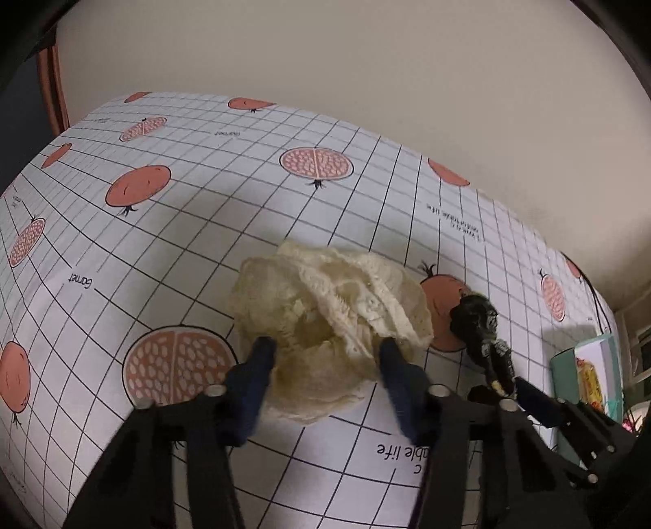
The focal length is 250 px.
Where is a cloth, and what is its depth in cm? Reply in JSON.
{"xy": [328, 305], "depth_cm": 10.6}
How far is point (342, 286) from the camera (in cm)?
11.0
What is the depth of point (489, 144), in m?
0.250
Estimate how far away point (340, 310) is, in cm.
10.5
